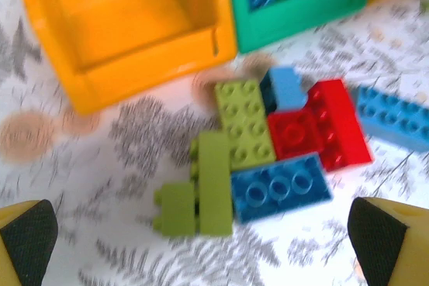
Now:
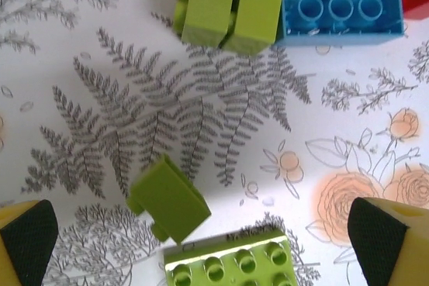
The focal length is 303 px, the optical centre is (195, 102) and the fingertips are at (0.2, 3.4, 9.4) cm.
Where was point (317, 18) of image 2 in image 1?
[263, 202]
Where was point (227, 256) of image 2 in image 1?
out of view
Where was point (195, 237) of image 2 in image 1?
out of view
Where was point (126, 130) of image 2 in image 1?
out of view
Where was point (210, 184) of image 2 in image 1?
out of view
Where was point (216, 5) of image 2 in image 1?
[183, 215]
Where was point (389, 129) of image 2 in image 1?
[354, 272]
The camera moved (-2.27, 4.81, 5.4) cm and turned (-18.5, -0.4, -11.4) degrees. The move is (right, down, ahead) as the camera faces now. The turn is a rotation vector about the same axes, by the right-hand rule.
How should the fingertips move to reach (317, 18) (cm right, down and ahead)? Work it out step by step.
Same point in image 1: (263, 202)
Lens distortion: small
Corrected for the turn = (263, 202) rotated by (18.5, 0.4, 11.4) degrees = (251, 112)
Disparity in y = 112 - 18 = 94 px
Pixels from centre = 112 - 102 = 10 px
Depth = (focal length * move down - pixels from centre * move ahead) / disparity = (303 * 4.81 - 10 * 5.4) / 94 = (1457.43 - 54) / 94 = 1403.43 / 94 = 14.9 cm
Right of the camera = (x - centre x) * depth / focal length = (317 - 195) * 14.9 / 303 = 6.0 cm
Down from the camera = (y - centre y) * depth / focal length = (18 - 102) * 14.9 / 303 = -4.1 cm
Offset = (right, down, depth) - fingertips = (6.0, -4.1, 14.9) - (0.2, 3.4, 9.4) = (5.8, -7.5, 5.5) cm
Would closing now pinch that exact spot? no
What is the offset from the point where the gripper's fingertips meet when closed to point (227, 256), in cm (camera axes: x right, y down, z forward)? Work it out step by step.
Same point in image 1: out of view, so can't triangulate
Depth by eye ~ 15.1 cm
Right of the camera = (x - centre x) * depth / focal length = (227 - 195) * 15.1 / 303 = 1.6 cm
Down from the camera = (y - centre y) * depth / focal length = (256 - 102) * 15.1 / 303 = 7.7 cm
Offset = (right, down, depth) - fingertips = (1.6, 7.7, 15.1) - (0.2, 3.4, 9.4) = (1.4, 4.3, 5.7) cm
Would closing now pinch that exact spot? no
